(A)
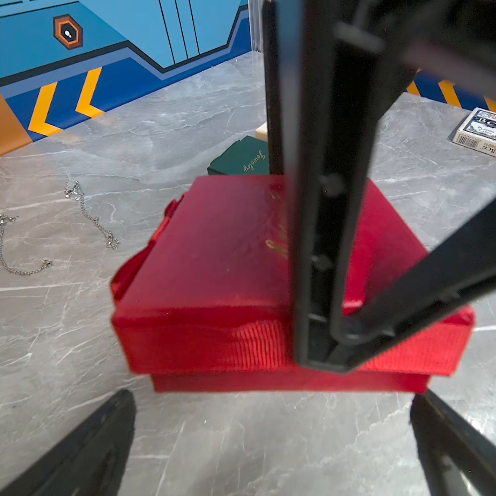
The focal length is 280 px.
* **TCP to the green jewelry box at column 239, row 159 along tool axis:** 29.7 cm
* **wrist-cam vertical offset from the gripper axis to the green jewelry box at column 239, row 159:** Up: 1.8 cm
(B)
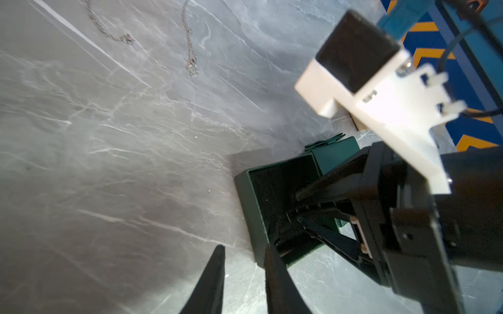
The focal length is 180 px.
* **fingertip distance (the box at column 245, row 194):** 7.3 cm
